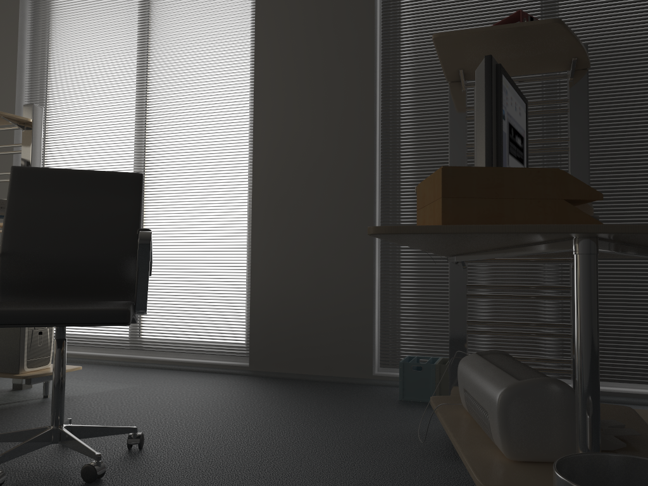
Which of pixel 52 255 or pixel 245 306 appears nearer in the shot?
pixel 52 255

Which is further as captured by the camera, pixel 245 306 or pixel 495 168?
pixel 245 306

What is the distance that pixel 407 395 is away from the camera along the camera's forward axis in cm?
287

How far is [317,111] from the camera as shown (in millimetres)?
3487

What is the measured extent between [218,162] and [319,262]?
102cm

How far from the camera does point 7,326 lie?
1589mm

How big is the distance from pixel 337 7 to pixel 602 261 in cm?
215

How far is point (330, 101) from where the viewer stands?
11.4 feet

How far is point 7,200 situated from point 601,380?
9.60 ft

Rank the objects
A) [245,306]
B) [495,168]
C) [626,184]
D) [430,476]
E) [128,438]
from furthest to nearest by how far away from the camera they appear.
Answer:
[245,306], [626,184], [128,438], [430,476], [495,168]

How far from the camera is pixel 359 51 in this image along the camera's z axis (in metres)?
3.42

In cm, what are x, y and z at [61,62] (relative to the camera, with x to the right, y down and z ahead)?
(-200, -137, 427)

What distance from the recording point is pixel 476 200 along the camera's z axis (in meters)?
1.05

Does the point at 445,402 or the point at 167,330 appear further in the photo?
the point at 167,330

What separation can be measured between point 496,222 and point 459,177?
0.11 metres

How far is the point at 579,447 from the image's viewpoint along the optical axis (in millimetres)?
1007

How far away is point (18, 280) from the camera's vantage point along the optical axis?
2.04 m

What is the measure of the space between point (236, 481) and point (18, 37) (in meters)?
4.04

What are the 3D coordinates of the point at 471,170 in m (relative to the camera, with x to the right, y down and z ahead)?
(0.28, -0.14, 1.05)

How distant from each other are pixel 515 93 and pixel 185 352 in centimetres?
273

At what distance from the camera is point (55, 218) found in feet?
6.95

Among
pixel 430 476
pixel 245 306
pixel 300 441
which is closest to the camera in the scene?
pixel 430 476

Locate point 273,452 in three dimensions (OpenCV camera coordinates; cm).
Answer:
(-18, 75, 201)
